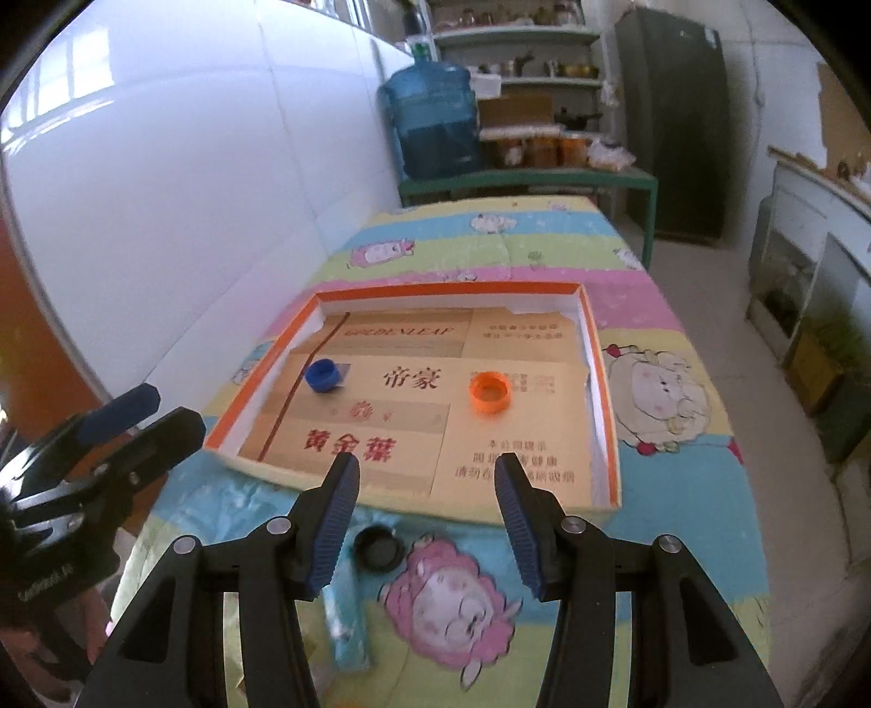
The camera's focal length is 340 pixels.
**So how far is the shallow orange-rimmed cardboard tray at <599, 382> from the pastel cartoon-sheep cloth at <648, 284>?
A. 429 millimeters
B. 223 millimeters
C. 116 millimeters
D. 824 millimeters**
B. 223 millimeters

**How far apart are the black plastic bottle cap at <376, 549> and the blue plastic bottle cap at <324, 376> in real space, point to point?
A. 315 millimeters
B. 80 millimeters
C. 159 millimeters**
C. 159 millimeters

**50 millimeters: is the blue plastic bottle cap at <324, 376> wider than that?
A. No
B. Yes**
A. No

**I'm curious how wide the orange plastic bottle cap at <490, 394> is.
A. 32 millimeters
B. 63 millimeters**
A. 32 millimeters

